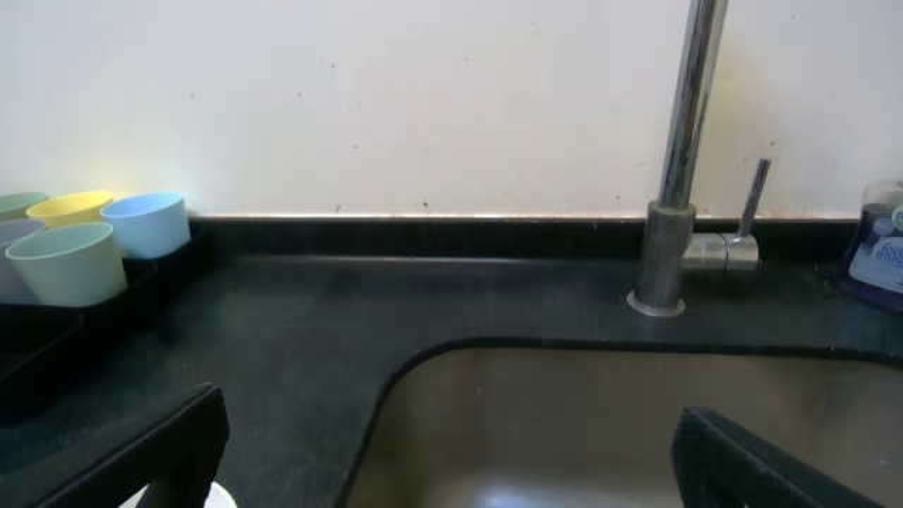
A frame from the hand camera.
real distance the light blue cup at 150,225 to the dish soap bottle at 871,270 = 26.9 in
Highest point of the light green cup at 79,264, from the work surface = 3.2 in
